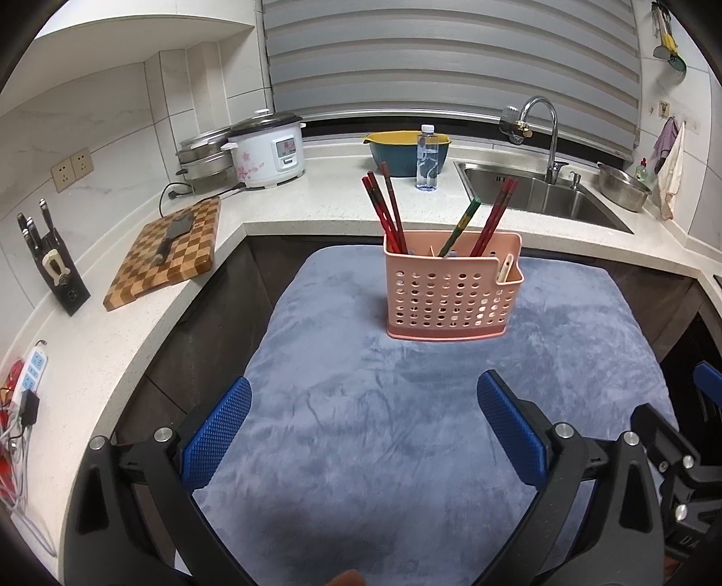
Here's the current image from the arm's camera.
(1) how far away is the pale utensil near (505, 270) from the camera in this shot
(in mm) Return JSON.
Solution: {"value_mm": 356}
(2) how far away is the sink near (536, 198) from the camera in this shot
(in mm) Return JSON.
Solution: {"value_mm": 878}
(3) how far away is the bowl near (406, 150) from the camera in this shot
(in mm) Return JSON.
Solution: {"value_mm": 696}
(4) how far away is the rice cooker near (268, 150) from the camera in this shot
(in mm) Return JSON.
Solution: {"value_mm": 711}
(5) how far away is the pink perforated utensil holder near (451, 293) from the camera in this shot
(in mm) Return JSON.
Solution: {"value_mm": 330}
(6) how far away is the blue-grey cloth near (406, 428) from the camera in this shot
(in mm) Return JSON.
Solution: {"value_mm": 291}
